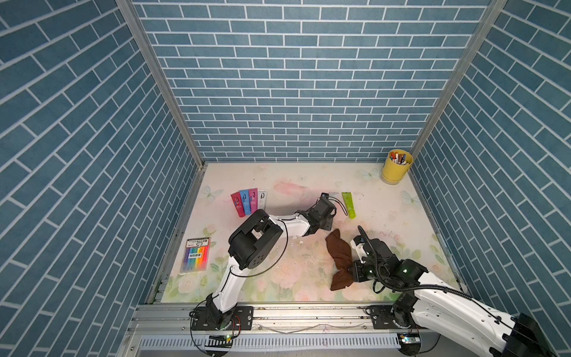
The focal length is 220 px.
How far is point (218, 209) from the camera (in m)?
1.032
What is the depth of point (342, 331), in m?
0.734
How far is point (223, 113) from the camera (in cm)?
102.7
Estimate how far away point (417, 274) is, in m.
0.575
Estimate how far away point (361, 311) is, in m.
0.788
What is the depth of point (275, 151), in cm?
122.8
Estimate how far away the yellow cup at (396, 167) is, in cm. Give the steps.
Actual size ≈ 18.6 cm
Opposite edges: (390, 185), (402, 149)
Apparent size = √((402 − 390)² + (185 − 149)²) = 38 px
Distance from the camera = focal length × actual size / apparent size = 220 × 18.6 / 38 = 107.7 cm
